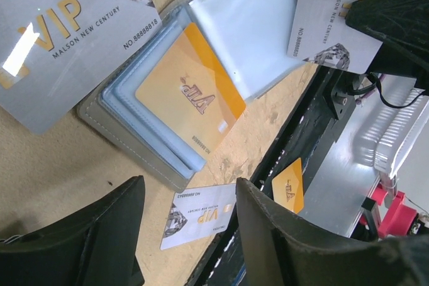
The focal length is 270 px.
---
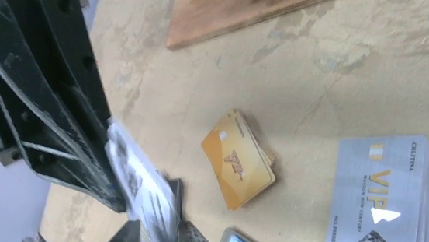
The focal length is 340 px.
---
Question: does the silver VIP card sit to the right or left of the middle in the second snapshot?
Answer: right

